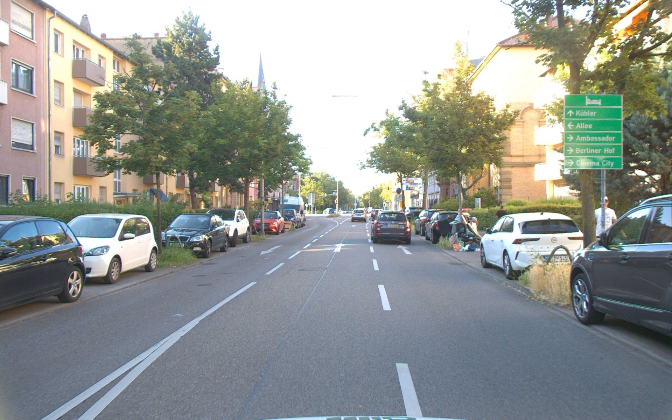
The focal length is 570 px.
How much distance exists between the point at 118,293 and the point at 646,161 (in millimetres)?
14474

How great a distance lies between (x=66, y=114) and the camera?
3298cm

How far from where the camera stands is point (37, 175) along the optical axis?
30.1 m

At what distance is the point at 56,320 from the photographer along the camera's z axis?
28.3 ft

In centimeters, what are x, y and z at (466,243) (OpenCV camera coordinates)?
(493, 139, 2230)

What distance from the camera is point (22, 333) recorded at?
7605 mm

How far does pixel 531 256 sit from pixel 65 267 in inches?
362

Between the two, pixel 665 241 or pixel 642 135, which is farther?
pixel 642 135

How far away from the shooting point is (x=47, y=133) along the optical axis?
30873mm

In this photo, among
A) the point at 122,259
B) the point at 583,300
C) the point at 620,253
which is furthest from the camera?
the point at 122,259

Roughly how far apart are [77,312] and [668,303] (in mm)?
8529

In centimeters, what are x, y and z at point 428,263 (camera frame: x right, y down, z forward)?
(260, 162, 1698)

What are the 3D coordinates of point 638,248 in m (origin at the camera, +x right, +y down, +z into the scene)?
(3.46, 0.46, 6.58)

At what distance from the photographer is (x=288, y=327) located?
24.6ft

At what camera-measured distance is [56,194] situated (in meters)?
32.3

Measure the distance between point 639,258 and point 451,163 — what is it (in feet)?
55.0

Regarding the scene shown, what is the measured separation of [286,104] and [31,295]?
22.2 metres

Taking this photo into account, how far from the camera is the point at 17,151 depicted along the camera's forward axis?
28322mm

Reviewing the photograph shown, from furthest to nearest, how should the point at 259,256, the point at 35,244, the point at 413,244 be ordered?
the point at 413,244
the point at 259,256
the point at 35,244

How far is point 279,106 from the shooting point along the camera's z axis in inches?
1147

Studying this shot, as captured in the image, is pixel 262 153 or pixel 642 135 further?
pixel 262 153

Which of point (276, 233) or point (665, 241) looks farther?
point (276, 233)

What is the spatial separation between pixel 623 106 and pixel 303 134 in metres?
21.2
